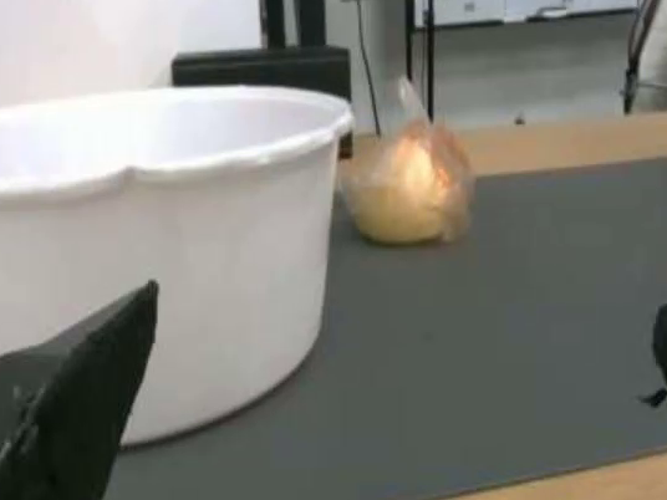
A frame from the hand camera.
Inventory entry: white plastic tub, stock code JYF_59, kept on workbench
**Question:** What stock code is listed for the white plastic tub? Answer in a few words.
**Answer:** JYF_59

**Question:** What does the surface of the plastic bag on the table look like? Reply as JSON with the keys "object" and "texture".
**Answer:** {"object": "plastic bag", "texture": "crinkled and see-through"}

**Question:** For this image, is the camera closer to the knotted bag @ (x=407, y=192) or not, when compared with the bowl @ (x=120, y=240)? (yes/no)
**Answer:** no

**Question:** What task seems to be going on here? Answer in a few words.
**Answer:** Possibly putting a bagged item into a tub

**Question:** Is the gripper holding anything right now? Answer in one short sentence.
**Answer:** No, the gripper doesn't appear to be holding anything.

